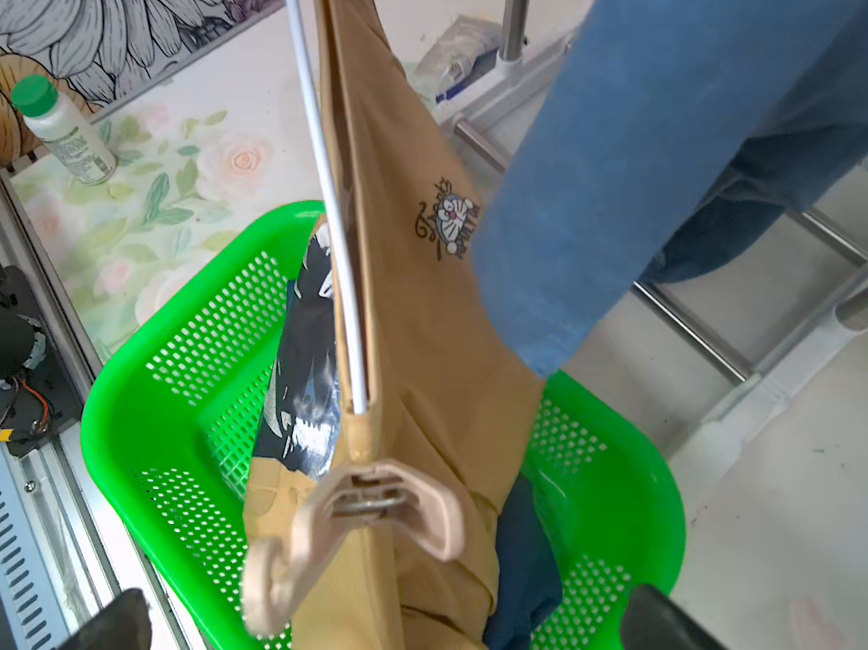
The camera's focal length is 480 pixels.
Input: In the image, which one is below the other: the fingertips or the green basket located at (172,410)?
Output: the fingertips
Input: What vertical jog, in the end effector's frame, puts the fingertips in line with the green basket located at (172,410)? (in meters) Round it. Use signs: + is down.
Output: +0.15
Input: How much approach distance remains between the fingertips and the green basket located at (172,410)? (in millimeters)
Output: 272
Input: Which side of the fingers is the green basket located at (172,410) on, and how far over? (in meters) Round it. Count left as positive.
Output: +0.18
